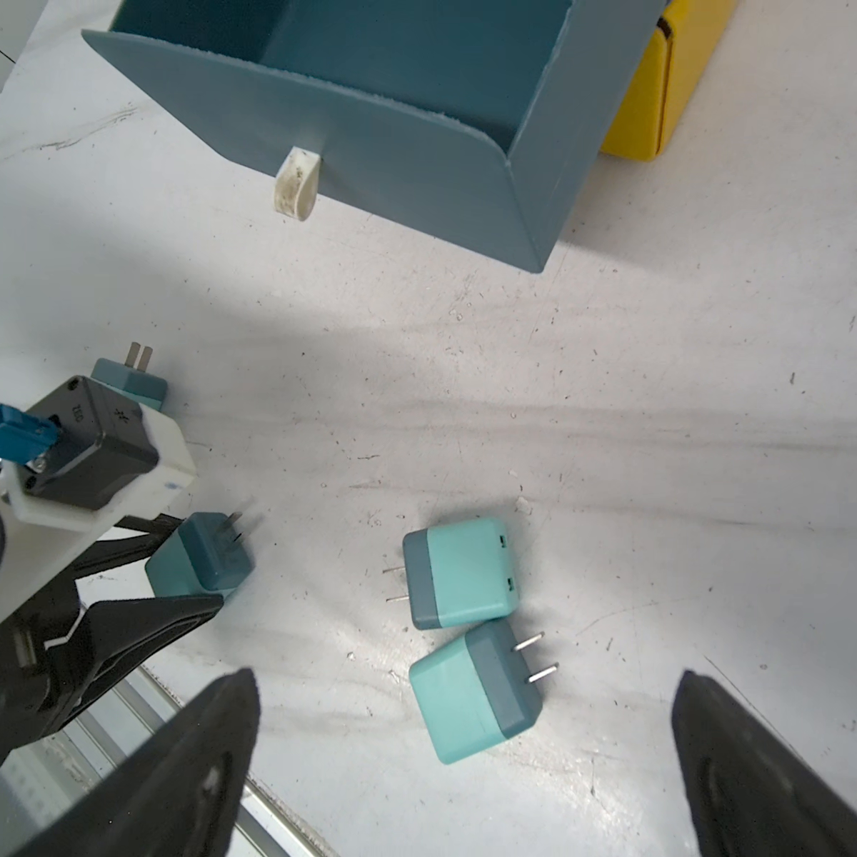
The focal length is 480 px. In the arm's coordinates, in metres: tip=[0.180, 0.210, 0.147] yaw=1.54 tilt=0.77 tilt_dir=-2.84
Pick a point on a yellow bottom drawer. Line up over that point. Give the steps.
Yellow bottom drawer: pixel (657, 96)
Where the gripper would land: (558, 624)
Gap right in the image ≈ 0.058 m
Gap up in the image ≈ 0.210 m
Image right, in the arm's axes = (cos(yaw), sin(yaw)) = (cos(1.54), sin(1.54)) = (0.031, 1.000)
Image up, in the arm's axes = (-sin(yaw), cos(yaw)) = (-1.000, 0.031)
Move = gap right * image right + gap up * image up = 0.058 * (0.031, 1.000) + 0.210 * (-1.000, 0.031) = (-0.208, 0.065) m
Target = tip + move = (0.180, 0.210) + (-0.208, 0.065) = (-0.028, 0.275) m
Length of the move = sqrt((-0.208)^2 + 0.065^2) = 0.218 m
Lined up before moving (within 0.02 m)? 0.218 >= 0.02, so no
